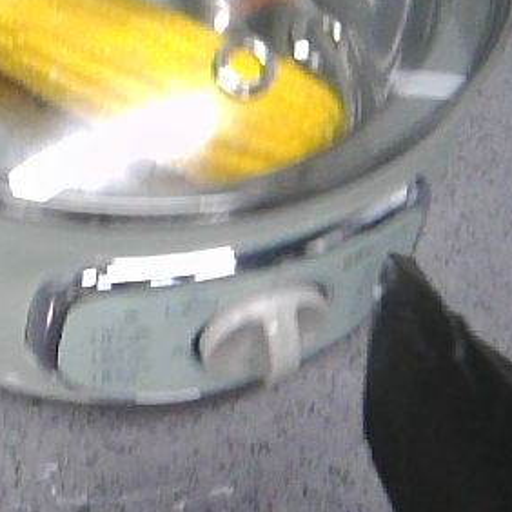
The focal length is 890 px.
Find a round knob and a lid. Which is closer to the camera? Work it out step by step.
Round knob: pixel (256, 340), depth: about 24.1 cm
Lid: pixel (216, 6), depth: about 35.5 cm
Depths: 24.1 < 35.5
Closer: round knob
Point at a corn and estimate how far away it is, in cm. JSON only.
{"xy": [88, 46], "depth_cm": 29.4}
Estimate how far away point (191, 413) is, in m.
0.317
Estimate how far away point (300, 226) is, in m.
0.222
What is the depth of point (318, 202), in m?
0.220
